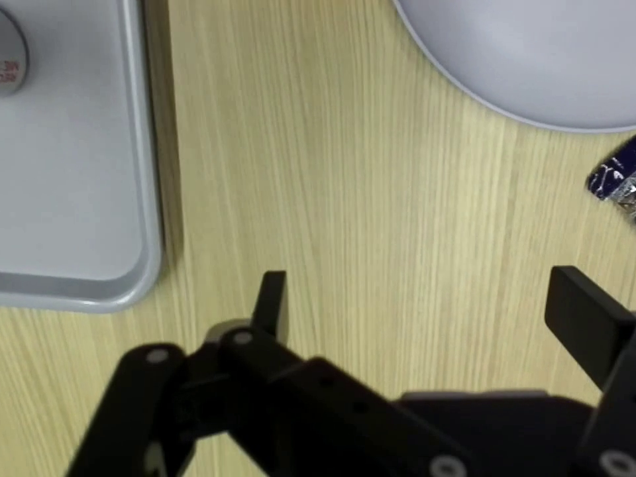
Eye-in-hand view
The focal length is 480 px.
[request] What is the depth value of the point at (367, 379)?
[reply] ~382 mm
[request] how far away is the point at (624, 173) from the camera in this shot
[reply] ~292 mm
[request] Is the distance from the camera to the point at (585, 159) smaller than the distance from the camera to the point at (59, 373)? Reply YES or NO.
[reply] YES
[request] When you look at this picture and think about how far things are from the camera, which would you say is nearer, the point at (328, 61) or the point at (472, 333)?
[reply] the point at (328, 61)
